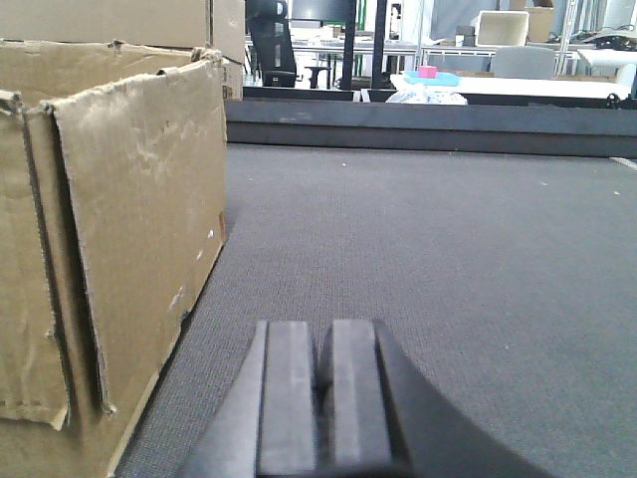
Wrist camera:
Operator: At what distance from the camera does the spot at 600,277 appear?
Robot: 48.0 cm
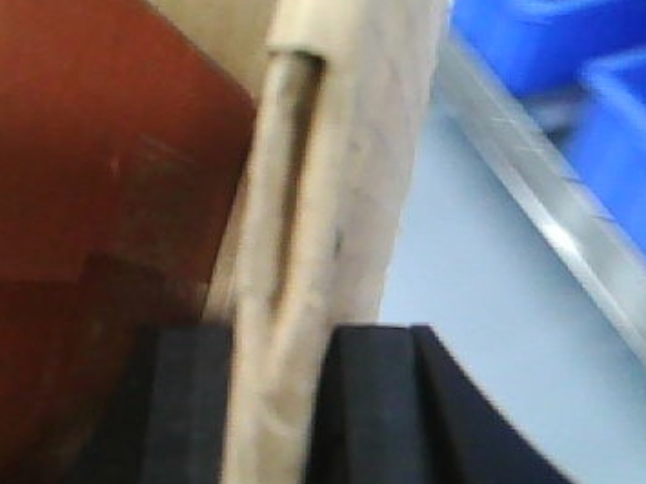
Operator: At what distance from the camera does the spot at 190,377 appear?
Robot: 9.4 cm
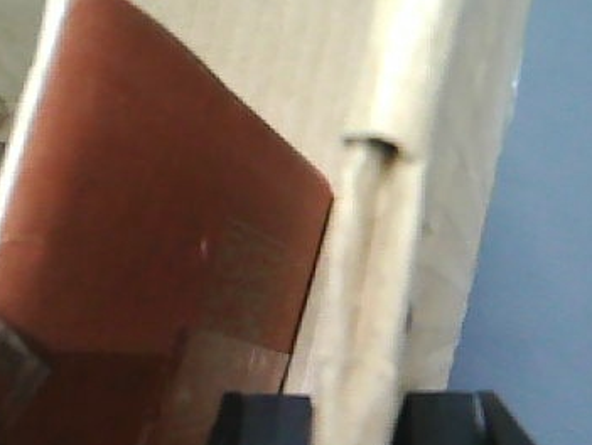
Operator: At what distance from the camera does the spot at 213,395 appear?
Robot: 17.5 cm
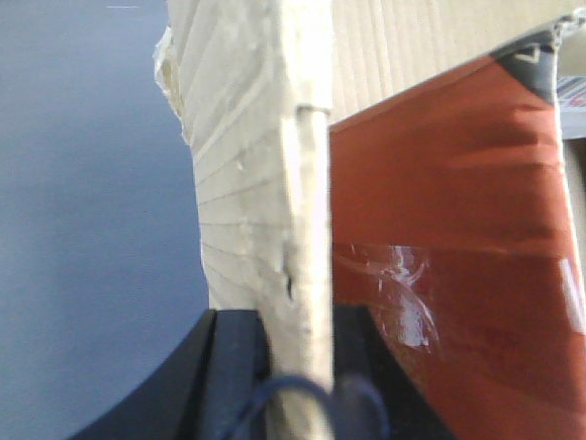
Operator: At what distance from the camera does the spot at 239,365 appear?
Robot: 9.0 cm
